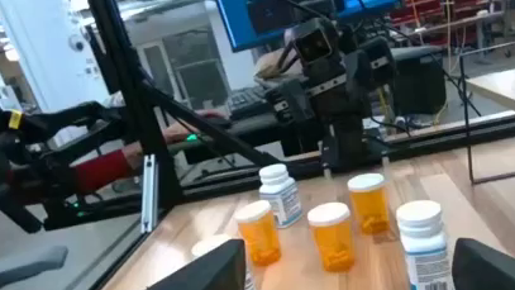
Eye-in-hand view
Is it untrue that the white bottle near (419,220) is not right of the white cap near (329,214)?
yes
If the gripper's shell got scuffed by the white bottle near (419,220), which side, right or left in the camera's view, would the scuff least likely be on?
left
